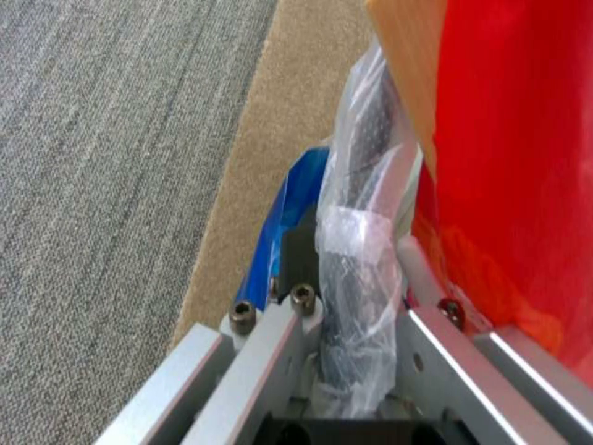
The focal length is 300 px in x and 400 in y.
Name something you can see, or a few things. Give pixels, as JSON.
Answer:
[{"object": "bagged wall", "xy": [362, 185]}]

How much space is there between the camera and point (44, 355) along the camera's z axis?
1.071ft

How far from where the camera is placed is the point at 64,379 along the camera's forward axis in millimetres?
324

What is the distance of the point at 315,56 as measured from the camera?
1.676 feet

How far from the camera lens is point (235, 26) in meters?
0.498

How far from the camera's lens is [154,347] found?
348mm

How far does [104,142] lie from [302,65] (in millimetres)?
309

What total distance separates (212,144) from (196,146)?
2.2 cm

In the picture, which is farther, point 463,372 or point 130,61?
point 130,61

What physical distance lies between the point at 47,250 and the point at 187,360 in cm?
38.6

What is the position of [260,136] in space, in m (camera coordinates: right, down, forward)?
(-0.051, -0.098, 0.446)

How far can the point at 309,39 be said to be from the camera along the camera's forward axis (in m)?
0.519

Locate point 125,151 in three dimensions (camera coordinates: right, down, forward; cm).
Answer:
(-22.9, -7.4, 40.4)

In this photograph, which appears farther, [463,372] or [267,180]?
[267,180]

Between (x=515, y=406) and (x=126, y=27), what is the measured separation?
1.833 ft

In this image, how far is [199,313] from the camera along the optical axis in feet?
1.187

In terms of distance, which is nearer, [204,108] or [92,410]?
[92,410]

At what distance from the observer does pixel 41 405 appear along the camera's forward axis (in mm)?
314
